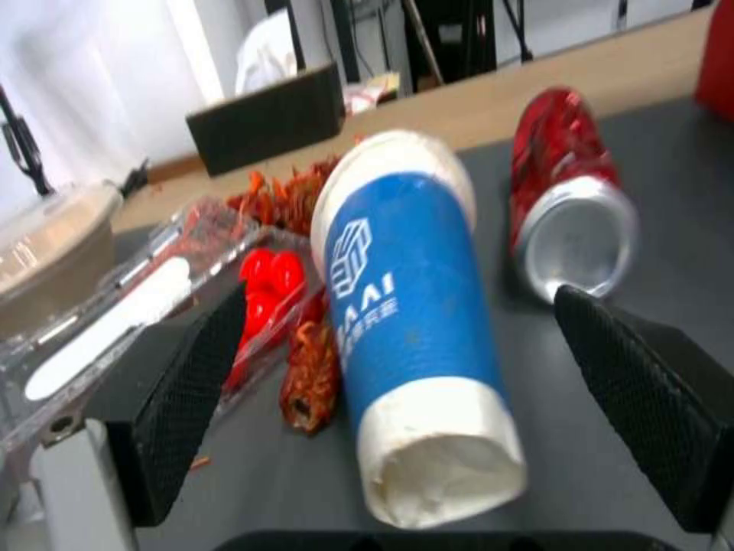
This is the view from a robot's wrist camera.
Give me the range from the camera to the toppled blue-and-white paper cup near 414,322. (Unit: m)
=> roughly 0.133 metres
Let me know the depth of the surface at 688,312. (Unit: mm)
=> roughly 180 millimetres
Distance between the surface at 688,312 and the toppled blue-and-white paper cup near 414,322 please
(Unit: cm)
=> roughly 14.9 centimetres
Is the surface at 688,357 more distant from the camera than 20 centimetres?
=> no
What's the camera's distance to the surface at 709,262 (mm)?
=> roughly 198 millimetres
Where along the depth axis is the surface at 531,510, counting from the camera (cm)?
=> roughly 14.3 centimetres
